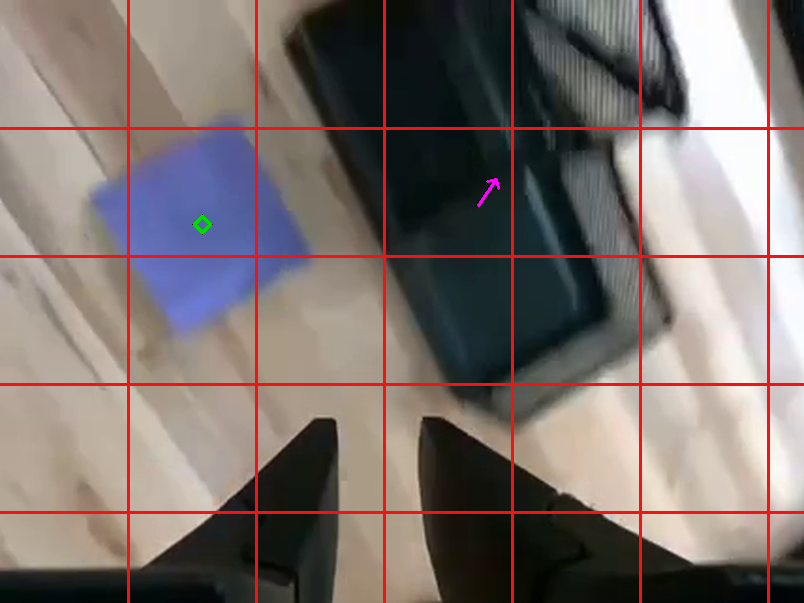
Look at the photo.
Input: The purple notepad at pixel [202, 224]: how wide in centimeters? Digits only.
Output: 7.7
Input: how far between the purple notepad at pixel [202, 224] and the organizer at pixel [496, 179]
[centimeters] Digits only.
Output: 15.2
